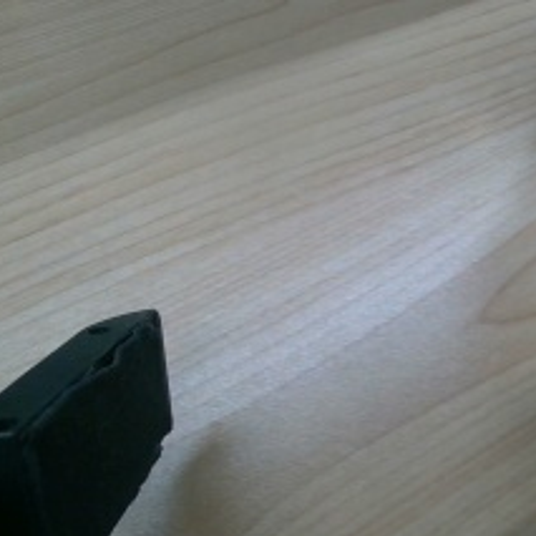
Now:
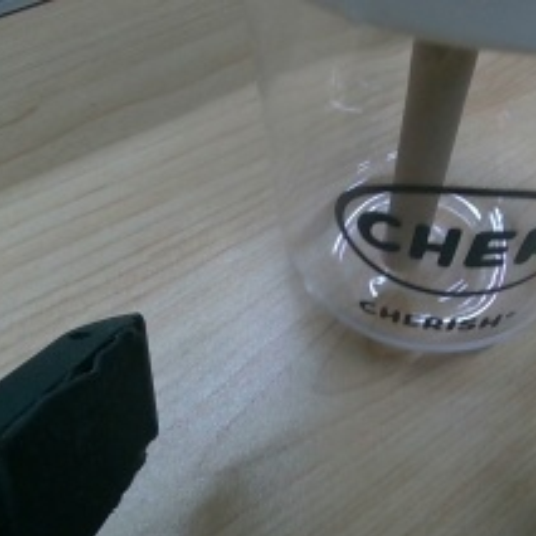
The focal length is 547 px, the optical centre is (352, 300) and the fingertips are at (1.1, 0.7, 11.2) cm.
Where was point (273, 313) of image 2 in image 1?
[535, 195]
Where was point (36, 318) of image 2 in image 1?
[309, 177]
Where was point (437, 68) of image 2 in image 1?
out of view
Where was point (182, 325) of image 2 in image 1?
[452, 195]
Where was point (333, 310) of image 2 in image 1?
out of view
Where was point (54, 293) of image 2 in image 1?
[329, 156]
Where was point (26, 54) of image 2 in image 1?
out of view
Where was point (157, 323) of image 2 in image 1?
[428, 191]
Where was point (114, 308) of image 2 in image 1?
[385, 175]
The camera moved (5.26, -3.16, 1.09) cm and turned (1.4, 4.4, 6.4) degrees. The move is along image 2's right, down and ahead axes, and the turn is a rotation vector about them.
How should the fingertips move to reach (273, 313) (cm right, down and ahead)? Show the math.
Match in image 1: (535, 195)
Lens distortion: small
With the camera's turn undone = (535, 195) rotated by (-1.4, -4.4, -6.4) degrees = (477, 194)
Parallax in x = 477 - 273 = 204 px
Pixels from centre = 477 - 352 = 125 px
Depth = (focal length * move right - pixels from centre * move ahead) / parallax = (547 * 5.26 - 125 * 1.09) / 204 = (2877.22 - 136.25) / 204 = 2740.97 / 204 = 13.4 cm
Right of the camera = (x - centre x) * depth / focal length = (273 - 352) * 13.4 / 547 = -1.9 cm
Down from the camera = (y - centre y) * depth / focal length = (313 - 300) * 13.4 / 547 = 0.3 cm
Offset = (right, down, depth) - fingertips = (-1.9, 0.3, 13.4) - (1.1, 0.7, 11.2) = (-3.0, -0.4, 2.2) cm
Between the fingers? no
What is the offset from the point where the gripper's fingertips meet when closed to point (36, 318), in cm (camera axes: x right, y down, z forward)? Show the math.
Match in image 1: (309, 177)
Lens distortion: small
With the camera's turn undone = (309, 177) rotated by (-1.4, -4.4, -6.4) degrees = (254, 198)
Parallax in x = 254 - 36 = 218 px
Pixels from centre = 254 - 352 = -98 px
Depth = (focal length * move right - pixels from centre * move ahead) / parallax = (547 * 5.26 - (-98) * 1.09) / 218 = (2877.22 - (-106.82)) / 218 = 2984.04 / 218 = 13.7 cm
Right of the camera = (x - centre x) * depth / focal length = (36 - 352) * 13.7 / 547 = -7.9 cm
Down from the camera = (y - centre y) * depth / focal length = (318 - 300) * 13.7 / 547 = 0.5 cm
Offset = (right, down, depth) - fingertips = (-7.9, 0.5, 13.7) - (1.1, 0.7, 11.2) = (-9.0, -0.2, 2.5) cm
Between the fingers? no
